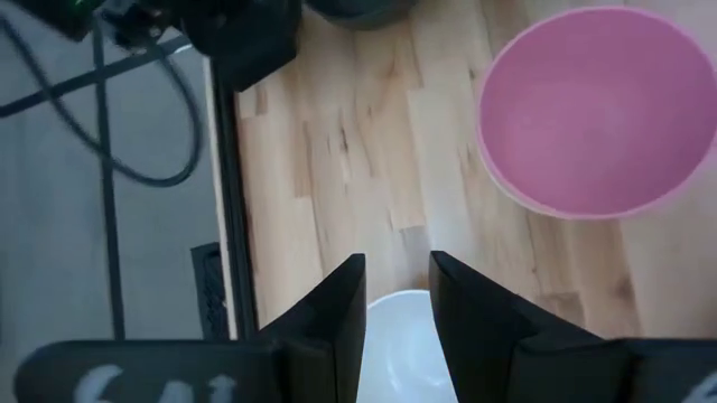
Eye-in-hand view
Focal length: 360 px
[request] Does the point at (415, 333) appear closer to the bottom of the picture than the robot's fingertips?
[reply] Yes.
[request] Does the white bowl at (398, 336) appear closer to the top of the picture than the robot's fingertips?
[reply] No.
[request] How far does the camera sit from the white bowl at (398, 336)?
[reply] Roughly 367 mm.
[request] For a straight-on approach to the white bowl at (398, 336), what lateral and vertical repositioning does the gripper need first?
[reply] 26 mm right, 195 mm down.
